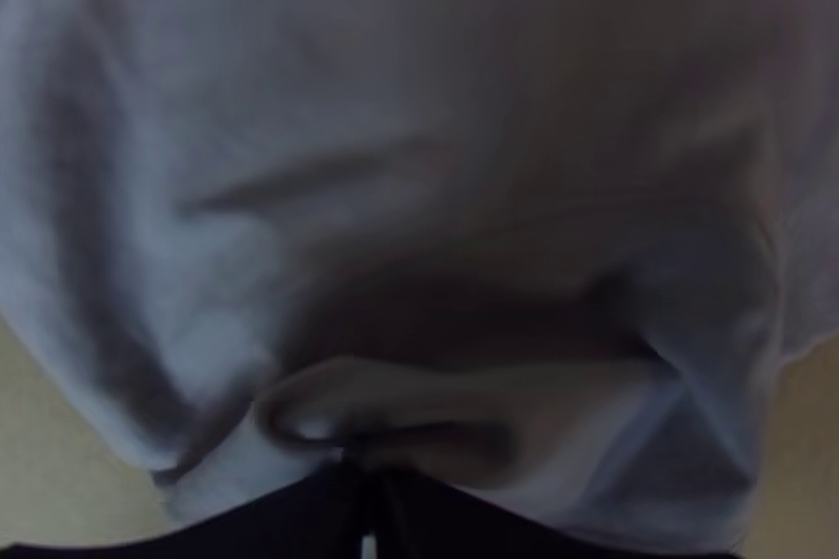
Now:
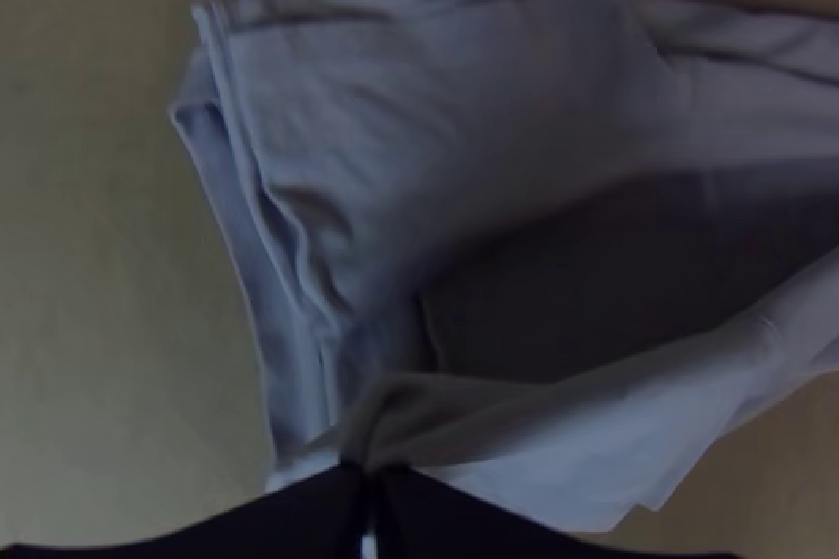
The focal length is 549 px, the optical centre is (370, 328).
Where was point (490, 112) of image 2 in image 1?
out of view
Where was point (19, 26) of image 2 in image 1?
out of view
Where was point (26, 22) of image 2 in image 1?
out of view
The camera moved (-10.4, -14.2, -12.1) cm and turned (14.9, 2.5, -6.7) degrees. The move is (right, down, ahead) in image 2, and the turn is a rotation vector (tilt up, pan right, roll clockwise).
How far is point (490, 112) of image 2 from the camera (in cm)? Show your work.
Same point in image 1: out of view, so can't triangulate
Depth by eye ≈ 20.7 cm
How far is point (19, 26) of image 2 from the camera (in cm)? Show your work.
Same point in image 1: out of view, so can't triangulate
Depth by eye ≈ 20.5 cm
